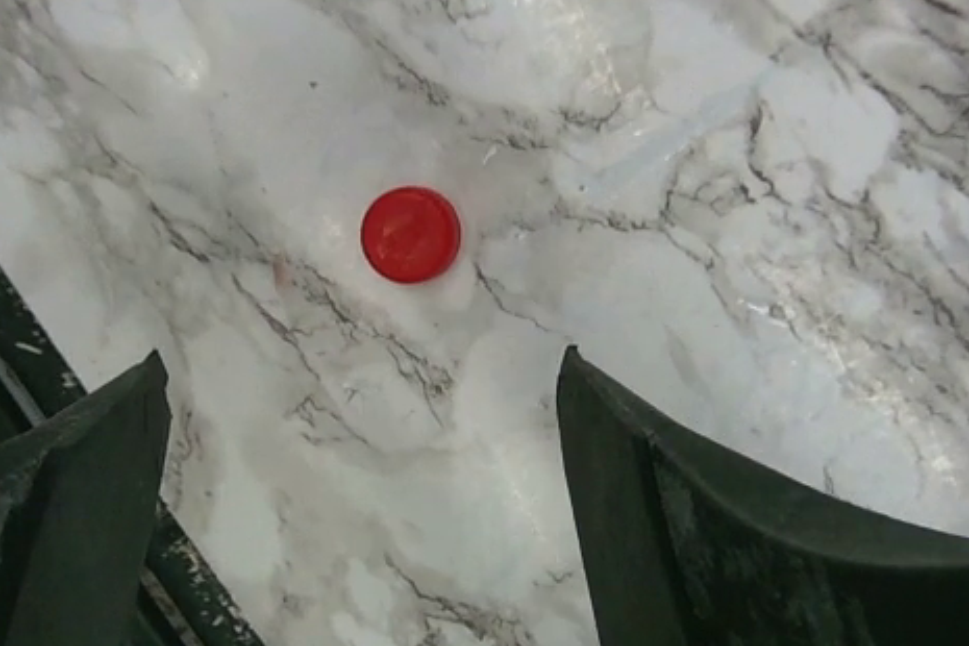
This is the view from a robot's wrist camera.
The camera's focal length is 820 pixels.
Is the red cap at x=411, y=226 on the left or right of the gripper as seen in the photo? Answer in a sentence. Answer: The red cap at x=411, y=226 is positioned to the gripper's right.
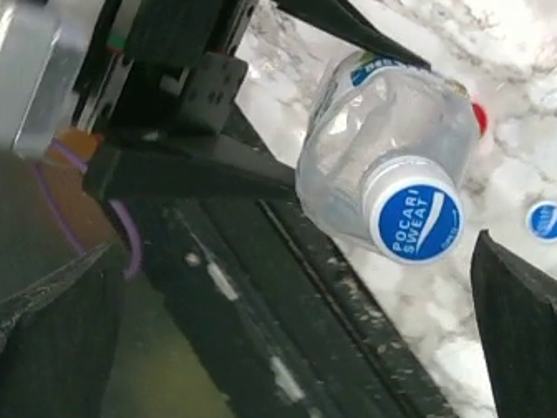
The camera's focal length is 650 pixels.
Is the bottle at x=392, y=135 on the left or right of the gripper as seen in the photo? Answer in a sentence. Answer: The bottle at x=392, y=135 is positioned to the gripper's right.
